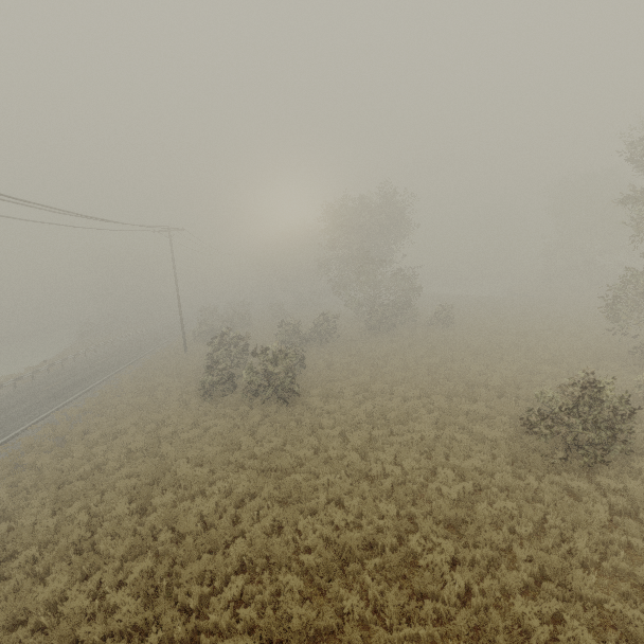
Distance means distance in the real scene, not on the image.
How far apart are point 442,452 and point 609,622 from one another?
568 cm

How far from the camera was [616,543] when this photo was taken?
7906 millimetres

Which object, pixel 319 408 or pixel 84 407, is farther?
pixel 84 407

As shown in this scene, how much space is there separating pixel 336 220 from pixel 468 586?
93.8 feet

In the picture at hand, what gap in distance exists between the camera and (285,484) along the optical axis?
35.9 feet

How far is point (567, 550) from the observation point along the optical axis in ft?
26.8

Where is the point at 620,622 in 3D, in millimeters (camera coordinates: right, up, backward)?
(5492, -5535, -6412)

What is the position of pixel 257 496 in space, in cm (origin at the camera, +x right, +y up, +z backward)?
(-201, -544, -1065)

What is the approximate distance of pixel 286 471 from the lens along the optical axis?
12.5 meters

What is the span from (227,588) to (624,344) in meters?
25.4

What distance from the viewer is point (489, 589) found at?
717cm

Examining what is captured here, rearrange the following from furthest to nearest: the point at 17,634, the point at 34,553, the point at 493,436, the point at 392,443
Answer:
the point at 392,443, the point at 493,436, the point at 34,553, the point at 17,634

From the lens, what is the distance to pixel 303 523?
9.35 metres

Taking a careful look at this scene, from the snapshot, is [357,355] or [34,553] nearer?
[34,553]

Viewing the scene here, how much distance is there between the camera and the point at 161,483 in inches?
496

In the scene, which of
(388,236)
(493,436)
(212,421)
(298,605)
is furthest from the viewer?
(388,236)

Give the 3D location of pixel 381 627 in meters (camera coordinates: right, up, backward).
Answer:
(1.13, -5.78, -6.52)

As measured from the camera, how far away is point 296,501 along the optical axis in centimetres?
1065

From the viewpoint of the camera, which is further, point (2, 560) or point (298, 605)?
point (2, 560)

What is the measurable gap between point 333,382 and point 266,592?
514 inches
